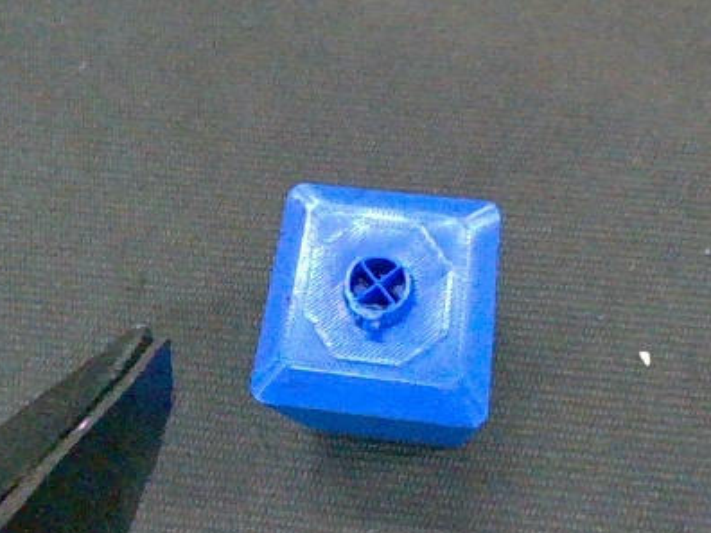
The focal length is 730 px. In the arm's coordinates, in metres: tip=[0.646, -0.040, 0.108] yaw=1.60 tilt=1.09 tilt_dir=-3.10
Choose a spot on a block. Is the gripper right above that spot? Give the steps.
Block: at (381, 314)
Where the gripper would land: (466, 402)
Gap right in the picture ~ -0.015 m
Gap up in the picture ~ 0.015 m
Picture right, in the arm's axes = (cos(yaw), sin(yaw)) = (cos(1.60), sin(1.60)) = (-0.029, 1.000)
Picture up, in the arm's axes = (-sin(yaw), cos(yaw)) = (-1.000, -0.029)
Move = gap right * picture right + gap up * picture up = -0.015 * (-0.029, 1.000) + 0.015 * (-1.000, -0.029) = (-0.015, -0.015) m
New position = tip + move = (0.646, -0.040) + (-0.015, -0.015) = (0.631, -0.055) m
Length of the move = sqrt((-0.015)**2 + (-0.015)**2) = 0.021 m
Lined up (within 0.02 m)? 0.021 >= 0.02, so no
